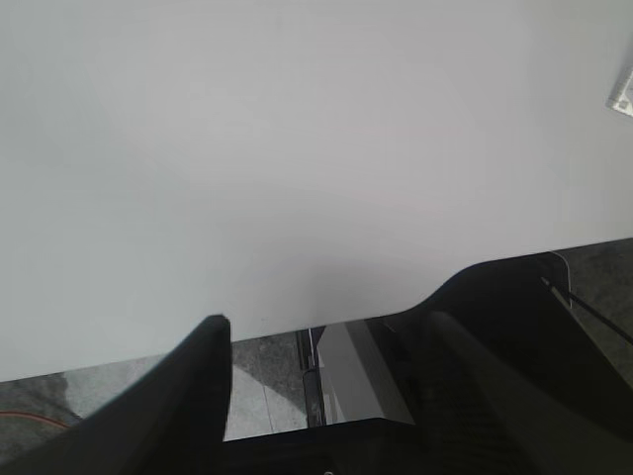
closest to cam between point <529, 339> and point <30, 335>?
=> point <30, 335>
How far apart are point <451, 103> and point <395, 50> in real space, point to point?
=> 0.049 m
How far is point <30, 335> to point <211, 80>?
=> 0.192 m
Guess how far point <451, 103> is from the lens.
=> 0.310 m
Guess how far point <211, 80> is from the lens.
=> 0.295 m
